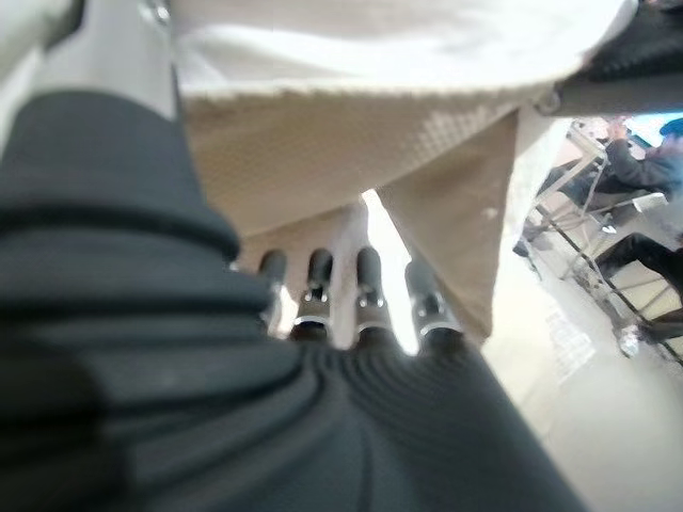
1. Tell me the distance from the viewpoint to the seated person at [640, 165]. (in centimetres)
123.0 cm.
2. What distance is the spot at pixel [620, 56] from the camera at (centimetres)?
15.3 cm.
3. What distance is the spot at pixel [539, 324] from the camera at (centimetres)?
67.5 cm.
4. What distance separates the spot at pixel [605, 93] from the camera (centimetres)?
16.4 cm.
